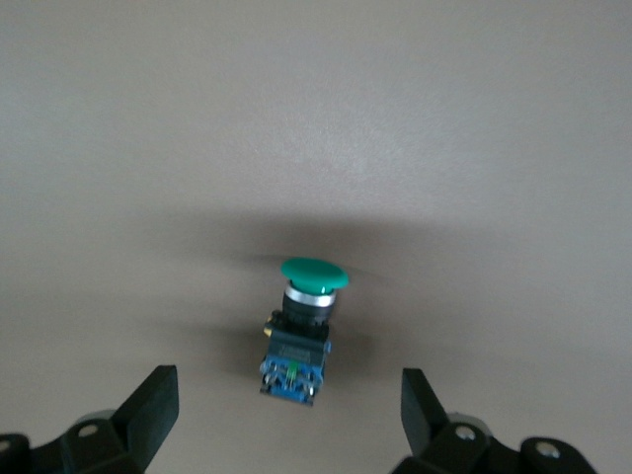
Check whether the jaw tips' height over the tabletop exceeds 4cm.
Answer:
yes
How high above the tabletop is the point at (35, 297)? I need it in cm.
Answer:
0.0
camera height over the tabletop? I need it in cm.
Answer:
23.1
